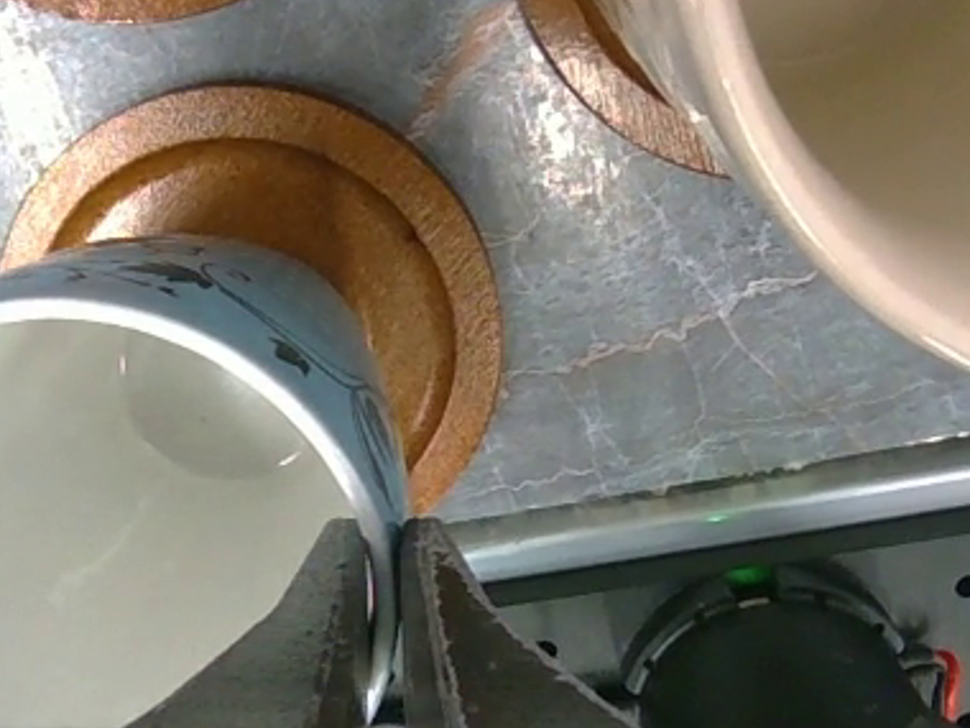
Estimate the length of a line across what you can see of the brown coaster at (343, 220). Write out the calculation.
Physical span ≈ 10.1 cm
Opposite edges: (84, 133), (502, 375)
Apparent span = √((502 − 84)² + (375 − 133)²) = 483 px
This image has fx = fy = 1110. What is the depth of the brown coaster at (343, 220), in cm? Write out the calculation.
Depth = focal length × physical span ÷ apparent span = 1110 × 10.1 ÷ 483 = 23.2 cm
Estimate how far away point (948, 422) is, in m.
0.251
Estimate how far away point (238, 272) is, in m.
0.162
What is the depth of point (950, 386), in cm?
24.7
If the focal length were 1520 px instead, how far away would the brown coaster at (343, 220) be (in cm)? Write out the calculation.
Depth = focal length × physical span ÷ apparent span = 1520 × 10.1 ÷ 483 = 31.8 cm
